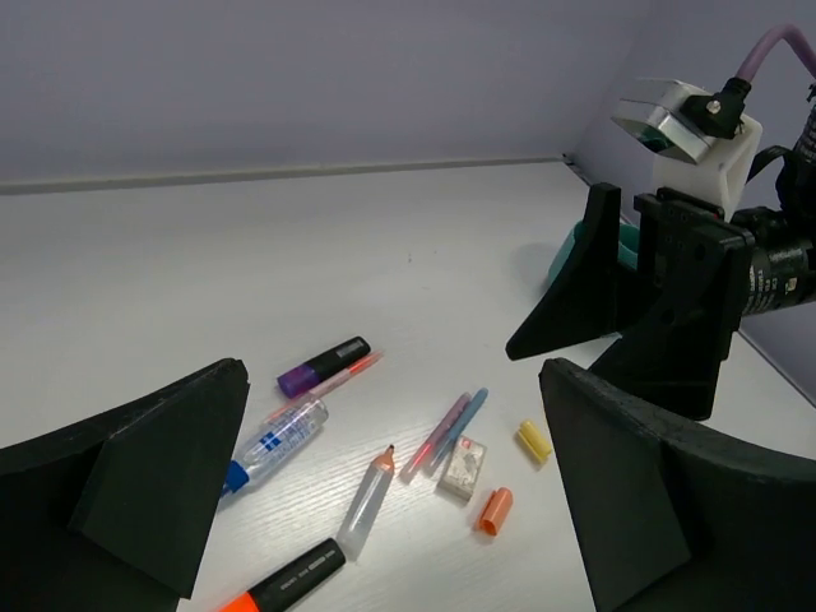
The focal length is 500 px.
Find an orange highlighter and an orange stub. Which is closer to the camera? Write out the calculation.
Orange highlighter: at (278, 592), depth ≈ 35.5 cm
Orange stub: at (491, 519), depth ≈ 43.1 cm
Depths: 35.5 < 43.1
Answer: orange highlighter
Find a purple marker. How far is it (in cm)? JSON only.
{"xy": [304, 376], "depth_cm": 47.9}
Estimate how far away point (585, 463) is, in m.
0.116
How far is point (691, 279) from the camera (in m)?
0.232
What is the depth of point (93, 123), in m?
0.575
